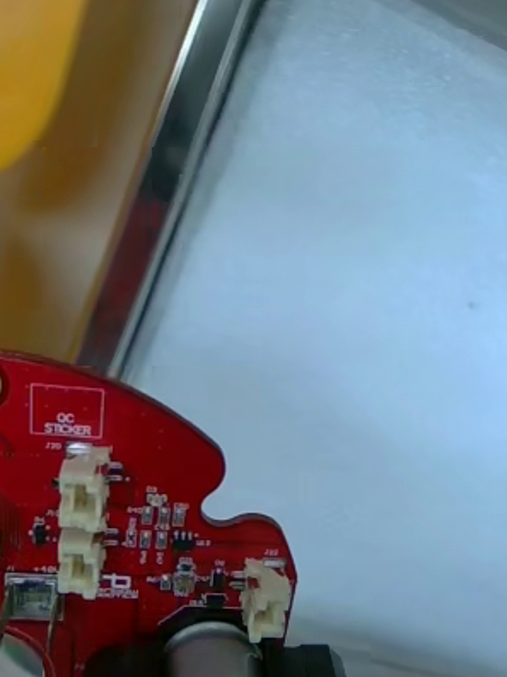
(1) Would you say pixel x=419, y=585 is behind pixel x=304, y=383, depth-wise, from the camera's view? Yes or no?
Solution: Yes
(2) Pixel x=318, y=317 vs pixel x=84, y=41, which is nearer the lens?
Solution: Pixel x=84, y=41
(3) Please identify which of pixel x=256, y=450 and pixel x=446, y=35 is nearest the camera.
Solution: Pixel x=446, y=35
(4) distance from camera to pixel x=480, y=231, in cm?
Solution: 22.5 cm
